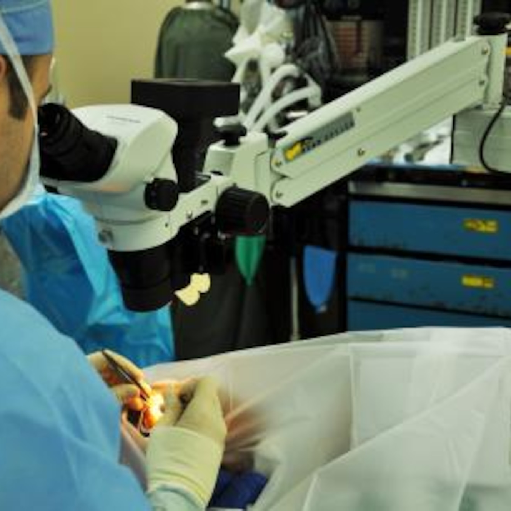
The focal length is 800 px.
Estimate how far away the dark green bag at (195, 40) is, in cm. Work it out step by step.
Edge pixels: (159, 30), (236, 30)
True size ≈ 25.7 cm
Size in pixels = 236 - 159 = 77 px
Depth = focal length × true size / size in pixels = 800 × 25.7 / 77 = 267.0 cm
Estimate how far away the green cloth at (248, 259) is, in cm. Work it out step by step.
Edge pixels: (250, 235), (250, 284)
True size ≈ 16.1 cm
Size in pixels = 284 - 235 = 49 px
Depth = focal length × true size / size in pixels = 800 × 16.1 / 49 = 262.9 cm
